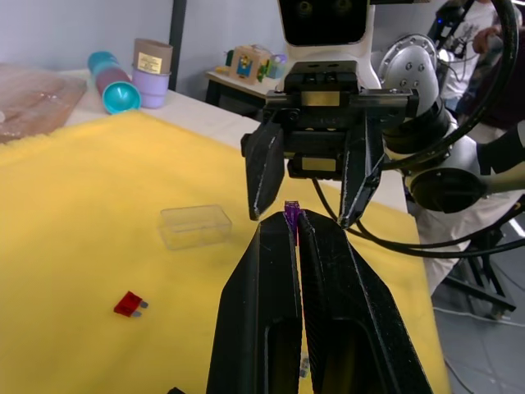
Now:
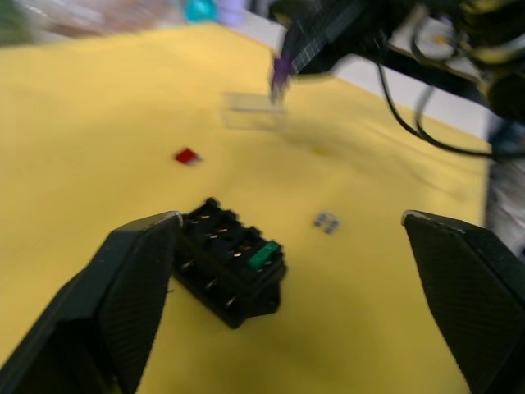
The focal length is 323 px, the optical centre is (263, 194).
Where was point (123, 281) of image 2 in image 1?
on the gripper
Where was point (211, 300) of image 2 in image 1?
out of view
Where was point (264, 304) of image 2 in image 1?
out of view
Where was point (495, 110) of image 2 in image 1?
[420, 202]
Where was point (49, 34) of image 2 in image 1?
out of view
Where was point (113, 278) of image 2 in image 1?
on the gripper
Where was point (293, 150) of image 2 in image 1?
hidden
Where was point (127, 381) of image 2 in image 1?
on the gripper
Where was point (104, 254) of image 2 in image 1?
on the gripper
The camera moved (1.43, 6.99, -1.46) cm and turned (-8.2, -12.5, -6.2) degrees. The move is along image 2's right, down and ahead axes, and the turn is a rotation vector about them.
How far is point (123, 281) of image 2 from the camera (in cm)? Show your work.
Match in image 1: it moves with the camera, so can't triangulate
Estimated depth ≈ 6.3 cm
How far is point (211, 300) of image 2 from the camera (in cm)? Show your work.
Match in image 1: out of view, so can't triangulate
Estimated depth ≈ 17.0 cm
